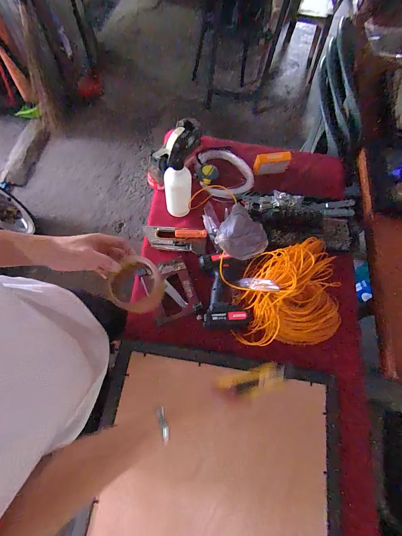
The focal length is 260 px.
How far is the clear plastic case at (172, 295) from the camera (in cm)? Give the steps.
Endpoints: (160, 263), (181, 317)
Actual size ~ 14.9 cm
Size in the image = sqrt((181 - 160)**2 + (317 - 263)**2) = 58 px
Distance = focal length * actual size / size in the image = 260 * 14.9 / 58 = 66.8 cm
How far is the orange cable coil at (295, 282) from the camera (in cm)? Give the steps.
Endpoints: (311, 237), (311, 345)
Actual size ~ 26.4 cm
Size in the image = 345 - 237 = 108 px
Distance = focal length * actual size / size in the image = 260 * 26.4 / 108 = 63.6 cm
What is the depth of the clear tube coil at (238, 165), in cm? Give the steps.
Endpoints: (199, 182), (254, 182)
Actual size ~ 16.6 cm
Size in the image = 254 - 199 = 55 px
Distance = focal length * actual size / size in the image = 260 * 16.6 / 55 = 78.5 cm
